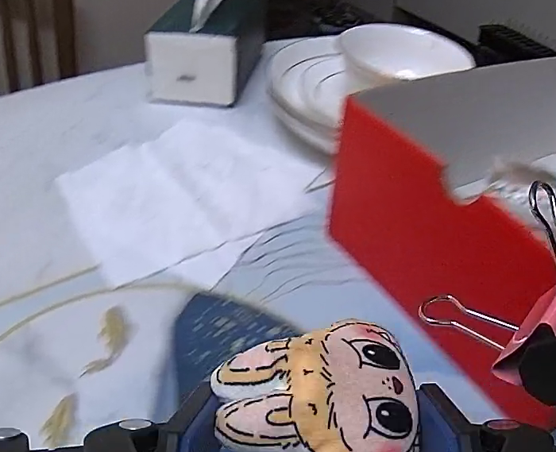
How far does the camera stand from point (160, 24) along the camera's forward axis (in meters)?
0.545

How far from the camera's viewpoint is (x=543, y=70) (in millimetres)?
450

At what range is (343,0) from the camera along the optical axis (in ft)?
9.943

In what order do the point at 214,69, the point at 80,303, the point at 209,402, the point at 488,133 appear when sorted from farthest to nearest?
the point at 214,69, the point at 488,133, the point at 80,303, the point at 209,402

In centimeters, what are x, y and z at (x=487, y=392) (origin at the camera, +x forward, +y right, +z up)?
(31.7, 11.9, -9.5)

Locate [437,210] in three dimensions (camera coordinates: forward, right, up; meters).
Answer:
(0.315, 0.086, 0.009)

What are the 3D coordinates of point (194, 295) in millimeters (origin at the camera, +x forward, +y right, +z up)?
(374, -53, -43)

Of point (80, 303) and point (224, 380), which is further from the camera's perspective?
point (80, 303)

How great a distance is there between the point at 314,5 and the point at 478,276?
2992mm

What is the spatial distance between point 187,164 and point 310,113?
10.7cm

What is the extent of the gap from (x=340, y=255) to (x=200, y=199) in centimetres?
11.3

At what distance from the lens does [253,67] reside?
62.5 cm

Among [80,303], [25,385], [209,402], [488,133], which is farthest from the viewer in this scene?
[488,133]

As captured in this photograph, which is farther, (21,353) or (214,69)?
(214,69)

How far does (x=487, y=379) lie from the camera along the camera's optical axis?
0.314 metres

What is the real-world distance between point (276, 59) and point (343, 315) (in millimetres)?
269

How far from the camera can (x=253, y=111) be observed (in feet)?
1.849

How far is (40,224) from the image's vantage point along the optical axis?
0.421m

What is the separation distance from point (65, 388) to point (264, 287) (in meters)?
0.142

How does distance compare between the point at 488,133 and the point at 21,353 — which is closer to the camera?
the point at 21,353

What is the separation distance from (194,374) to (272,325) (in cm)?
5.9

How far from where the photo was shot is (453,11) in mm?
2399

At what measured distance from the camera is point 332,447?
13.2cm
